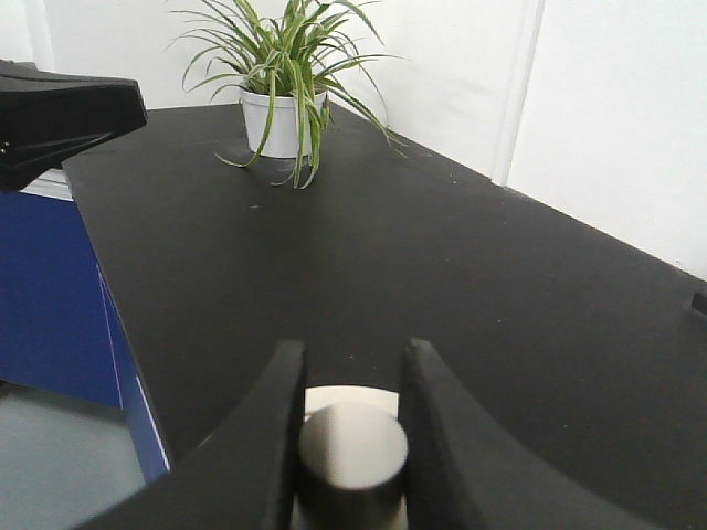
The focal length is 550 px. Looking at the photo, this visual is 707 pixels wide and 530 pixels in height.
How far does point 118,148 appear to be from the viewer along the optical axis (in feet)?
3.621

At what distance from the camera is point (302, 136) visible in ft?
3.156

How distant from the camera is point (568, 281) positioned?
0.790 m

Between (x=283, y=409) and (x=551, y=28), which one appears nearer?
(x=283, y=409)

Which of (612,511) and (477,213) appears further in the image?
(477,213)

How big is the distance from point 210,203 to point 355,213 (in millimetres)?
238

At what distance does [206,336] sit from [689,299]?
2.135 feet

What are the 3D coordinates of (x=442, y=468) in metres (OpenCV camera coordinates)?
(0.012, 0.031, 0.077)

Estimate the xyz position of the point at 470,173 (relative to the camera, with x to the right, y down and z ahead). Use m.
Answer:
(0.238, -0.151, 1.124)

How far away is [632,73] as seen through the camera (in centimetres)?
81.8

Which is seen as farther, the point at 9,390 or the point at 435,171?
the point at 9,390

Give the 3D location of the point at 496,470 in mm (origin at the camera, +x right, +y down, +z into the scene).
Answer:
(19, 30, 74)

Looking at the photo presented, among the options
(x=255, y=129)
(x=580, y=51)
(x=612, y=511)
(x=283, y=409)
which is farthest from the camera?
(x=255, y=129)

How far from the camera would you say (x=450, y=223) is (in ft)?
3.008

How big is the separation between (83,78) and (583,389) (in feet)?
1.780

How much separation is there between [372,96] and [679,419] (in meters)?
1.038

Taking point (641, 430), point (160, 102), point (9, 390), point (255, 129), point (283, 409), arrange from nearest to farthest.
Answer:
point (283, 409) < point (641, 430) < point (255, 129) < point (160, 102) < point (9, 390)

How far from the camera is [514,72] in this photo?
994 millimetres

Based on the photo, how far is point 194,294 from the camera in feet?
2.197

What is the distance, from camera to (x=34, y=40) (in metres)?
1.514

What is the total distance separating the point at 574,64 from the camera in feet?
2.937

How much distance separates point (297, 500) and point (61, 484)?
1.469 m

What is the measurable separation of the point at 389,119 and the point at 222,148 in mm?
436
